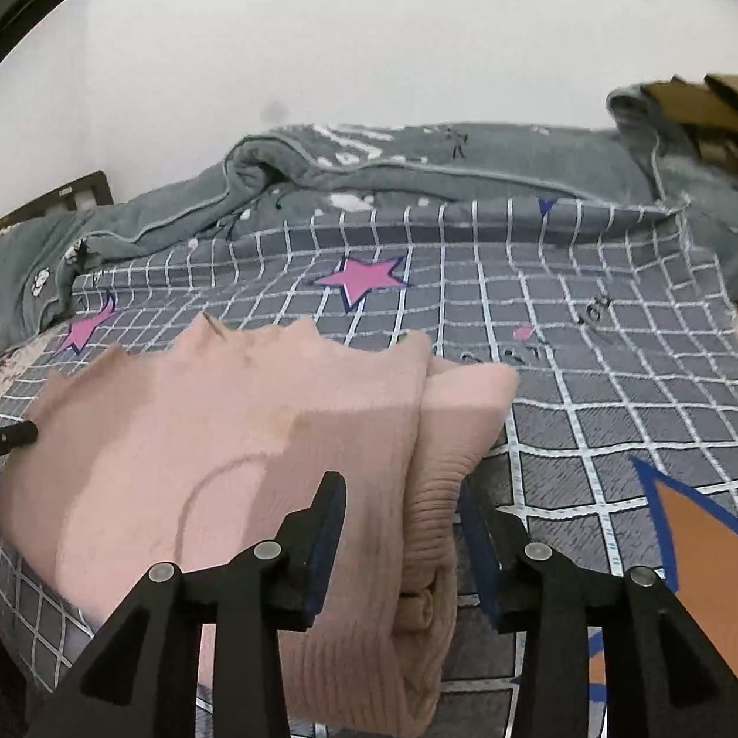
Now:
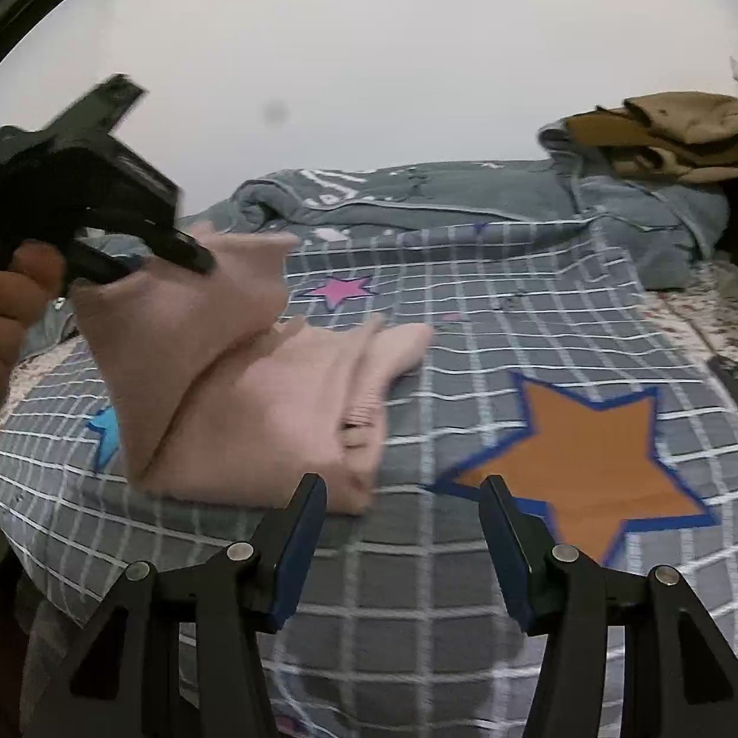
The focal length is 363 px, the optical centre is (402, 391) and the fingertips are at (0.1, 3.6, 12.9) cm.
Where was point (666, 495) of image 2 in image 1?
out of view
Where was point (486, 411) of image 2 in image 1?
[614, 548]
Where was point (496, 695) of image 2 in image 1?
out of view
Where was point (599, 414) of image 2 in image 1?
out of view
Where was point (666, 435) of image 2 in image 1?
out of view
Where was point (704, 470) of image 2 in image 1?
out of view
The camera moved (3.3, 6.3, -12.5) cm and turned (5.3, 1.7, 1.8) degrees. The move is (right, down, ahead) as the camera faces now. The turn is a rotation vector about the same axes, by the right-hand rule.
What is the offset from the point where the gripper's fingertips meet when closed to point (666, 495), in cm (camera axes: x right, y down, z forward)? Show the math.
Same point in image 1: out of view, so can't triangulate
Estimated depth ≈ 17.9 cm
Right of the camera ≈ 16.9 cm
Down from the camera ≈ 6.7 cm
Offset = (right, down, depth) - fingertips = (16.9, 6.7, 17.9) - (0.1, 3.6, 12.9) = (16.8, 3.1, 5.0) cm
Would closing now pinch that exact spot? no
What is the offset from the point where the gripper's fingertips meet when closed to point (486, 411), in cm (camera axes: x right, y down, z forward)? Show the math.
Same point in image 1: (614, 548)
Lens distortion: too large to triangulate
Estimated depth ≈ 24.8 cm
Right of the camera = (x - centre x) × depth / focal length = (486 - 402) × 24.8 / 363 = 5.7 cm
Down from the camera = (y - centre y) × depth / focal length = (411 - 391) × 24.8 / 363 = 1.4 cm
Offset = (right, down, depth) - fingertips = (5.7, 1.4, 24.8) - (0.1, 3.6, 12.9) = (5.6, -2.2, 11.9) cm
Would closing now pinch that exact spot? no
